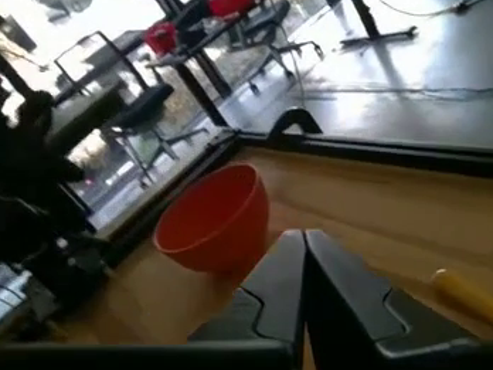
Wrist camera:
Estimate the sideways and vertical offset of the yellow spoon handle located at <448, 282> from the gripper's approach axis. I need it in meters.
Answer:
Right 0.136 meters / down 0.156 meters.
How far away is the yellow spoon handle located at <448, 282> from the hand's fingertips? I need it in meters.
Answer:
Approximately 0.296 meters.
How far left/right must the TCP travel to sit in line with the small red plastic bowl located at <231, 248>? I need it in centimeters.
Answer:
Left 4.5 centimeters.
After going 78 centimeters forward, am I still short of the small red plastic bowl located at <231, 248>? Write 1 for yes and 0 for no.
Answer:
0
